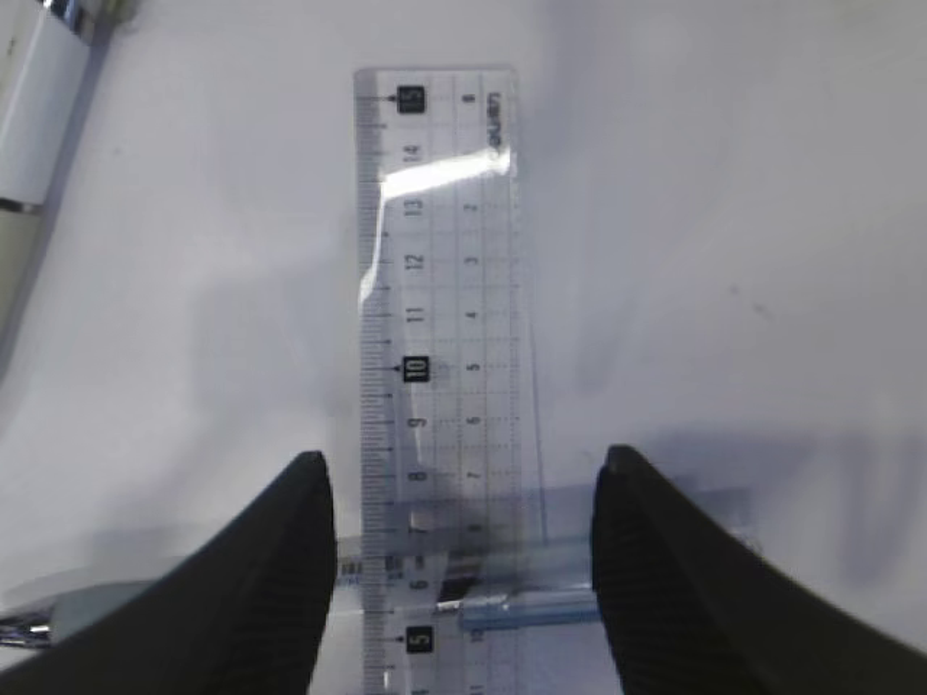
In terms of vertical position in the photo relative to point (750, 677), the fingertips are further up.
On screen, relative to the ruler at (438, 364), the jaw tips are lower.
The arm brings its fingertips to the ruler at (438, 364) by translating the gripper 0.4cm left, 0.9cm up and 2.1cm forward.
